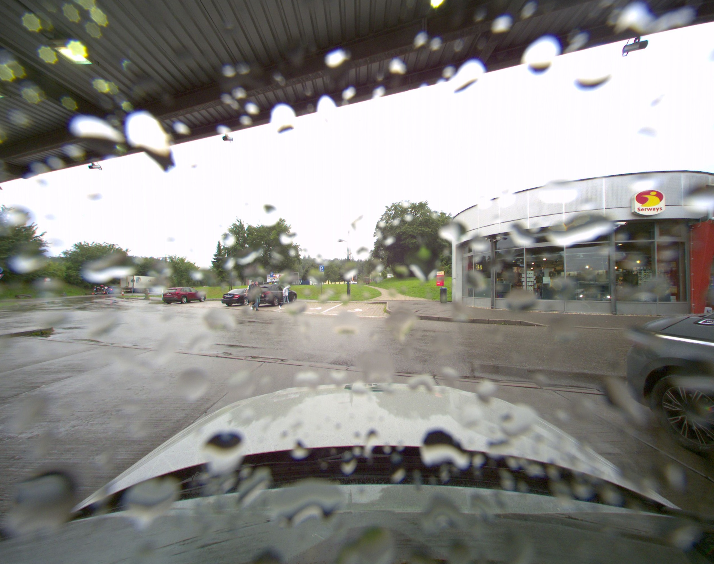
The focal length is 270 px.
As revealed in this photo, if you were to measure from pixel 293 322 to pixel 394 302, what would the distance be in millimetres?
8968

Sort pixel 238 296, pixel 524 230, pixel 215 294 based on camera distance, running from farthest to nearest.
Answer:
pixel 215 294 → pixel 238 296 → pixel 524 230

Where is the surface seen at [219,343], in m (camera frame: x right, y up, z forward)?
(-3.69, -1.61, 7.40)

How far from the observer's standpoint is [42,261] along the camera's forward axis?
44135 millimetres

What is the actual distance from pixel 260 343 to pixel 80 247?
7522 centimetres

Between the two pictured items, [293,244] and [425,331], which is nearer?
[425,331]

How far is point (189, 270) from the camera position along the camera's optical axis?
7362cm

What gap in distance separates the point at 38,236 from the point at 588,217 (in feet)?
216

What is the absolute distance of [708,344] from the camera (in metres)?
2.22

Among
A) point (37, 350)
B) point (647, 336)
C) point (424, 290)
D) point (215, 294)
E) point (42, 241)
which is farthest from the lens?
point (42, 241)

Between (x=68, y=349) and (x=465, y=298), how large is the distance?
54.1ft

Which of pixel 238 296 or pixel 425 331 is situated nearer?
pixel 425 331

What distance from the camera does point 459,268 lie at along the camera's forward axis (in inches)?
656

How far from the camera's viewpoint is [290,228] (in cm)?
5625

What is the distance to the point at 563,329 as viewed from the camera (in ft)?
27.2

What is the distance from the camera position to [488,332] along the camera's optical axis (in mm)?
8030

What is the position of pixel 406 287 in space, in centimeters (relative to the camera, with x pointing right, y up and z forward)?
(542, -61, 2946)

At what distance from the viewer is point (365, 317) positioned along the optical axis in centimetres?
1208

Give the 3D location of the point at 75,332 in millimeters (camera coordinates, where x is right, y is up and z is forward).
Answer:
(-9525, -1683, 9478)

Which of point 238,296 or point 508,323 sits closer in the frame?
point 508,323

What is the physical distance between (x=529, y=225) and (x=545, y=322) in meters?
4.83

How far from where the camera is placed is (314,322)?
35.9 ft

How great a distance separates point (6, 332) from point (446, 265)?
1618 inches
